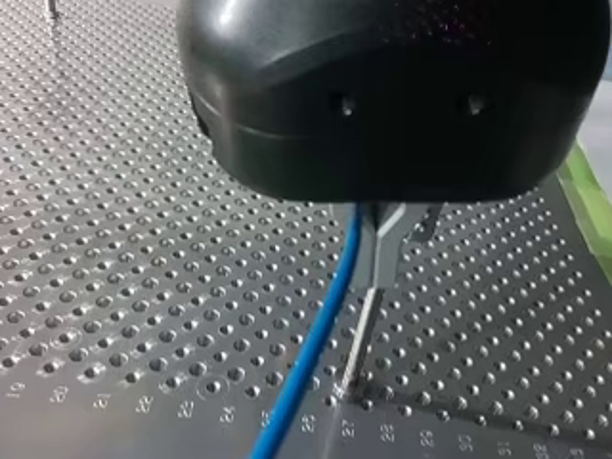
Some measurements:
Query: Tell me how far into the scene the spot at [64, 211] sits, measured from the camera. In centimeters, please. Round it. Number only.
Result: 40
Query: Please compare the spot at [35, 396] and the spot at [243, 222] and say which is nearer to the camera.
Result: spot at [35, 396]
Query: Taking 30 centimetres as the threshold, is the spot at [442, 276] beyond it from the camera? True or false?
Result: True
